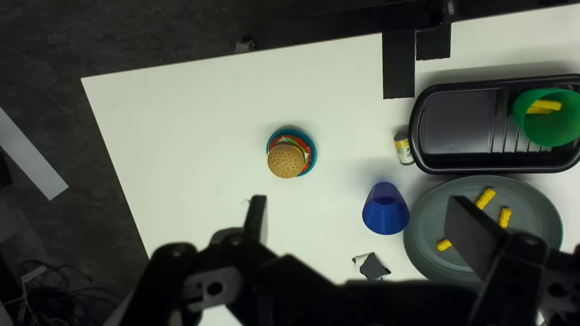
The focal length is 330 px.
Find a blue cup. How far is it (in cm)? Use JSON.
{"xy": [385, 209], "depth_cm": 56.5}
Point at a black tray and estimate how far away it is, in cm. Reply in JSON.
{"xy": [468, 138], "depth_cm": 55.9}
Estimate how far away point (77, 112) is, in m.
1.796
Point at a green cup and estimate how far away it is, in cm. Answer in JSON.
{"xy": [550, 129], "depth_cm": 48.1}
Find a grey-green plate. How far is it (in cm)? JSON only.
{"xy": [442, 265], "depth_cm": 66.2}
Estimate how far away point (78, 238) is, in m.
2.213
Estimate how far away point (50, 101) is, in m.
1.810
